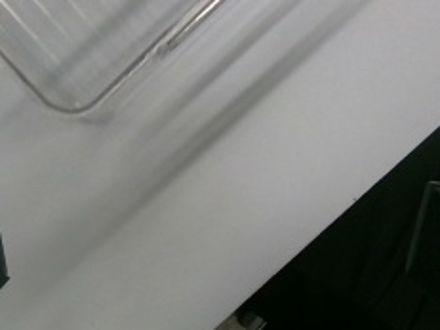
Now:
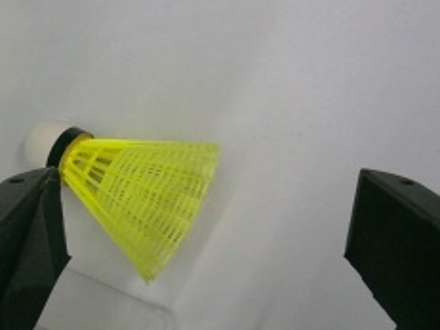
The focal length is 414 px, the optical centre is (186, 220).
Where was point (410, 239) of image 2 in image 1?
on the gripper
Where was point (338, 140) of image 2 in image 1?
out of view
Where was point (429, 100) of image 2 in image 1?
out of view
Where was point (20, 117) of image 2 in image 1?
out of view
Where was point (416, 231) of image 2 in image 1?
on the gripper
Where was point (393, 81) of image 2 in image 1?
out of view
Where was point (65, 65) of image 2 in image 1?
out of view
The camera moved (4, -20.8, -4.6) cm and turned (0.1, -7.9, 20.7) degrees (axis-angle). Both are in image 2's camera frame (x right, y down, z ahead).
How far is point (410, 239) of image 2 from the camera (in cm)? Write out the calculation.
In image 1: it moves with the camera, so can't triangulate
Depth by eye ~ 8.7 cm
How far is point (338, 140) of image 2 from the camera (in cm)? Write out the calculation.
In image 1: out of view, so can't triangulate
Depth by eye ~ 20.6 cm
